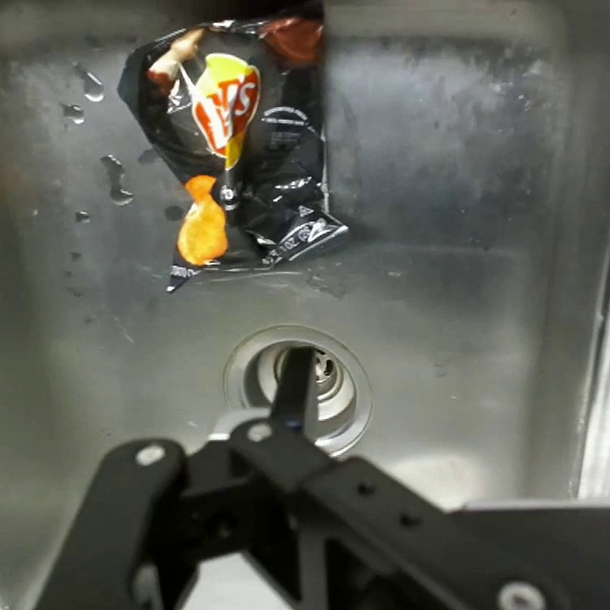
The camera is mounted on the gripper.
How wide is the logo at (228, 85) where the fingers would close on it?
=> Looks like 3.3 cm.
